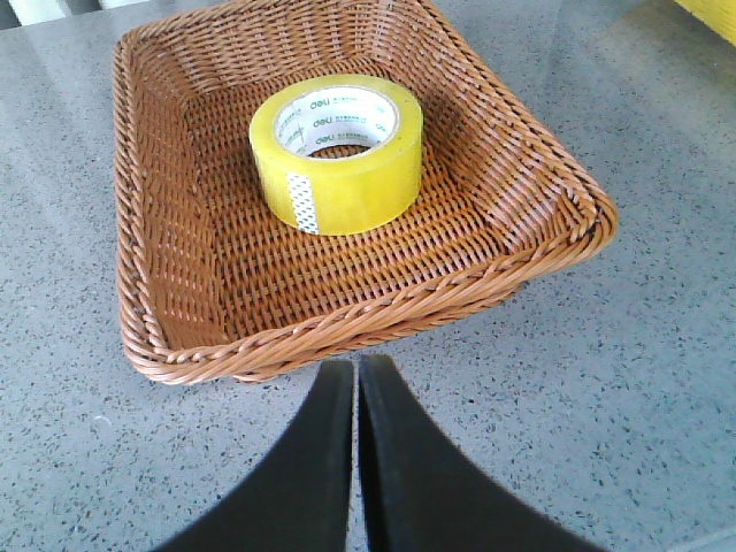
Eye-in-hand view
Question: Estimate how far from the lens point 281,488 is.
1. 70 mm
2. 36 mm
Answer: 1

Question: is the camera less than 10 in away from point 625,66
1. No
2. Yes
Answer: 1

